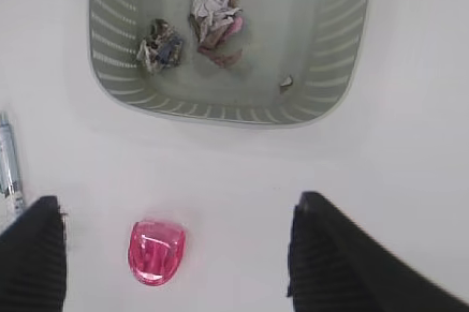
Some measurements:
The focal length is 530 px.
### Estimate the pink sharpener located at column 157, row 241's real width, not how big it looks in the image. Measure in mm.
37 mm

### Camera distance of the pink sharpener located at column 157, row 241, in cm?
35.9 cm

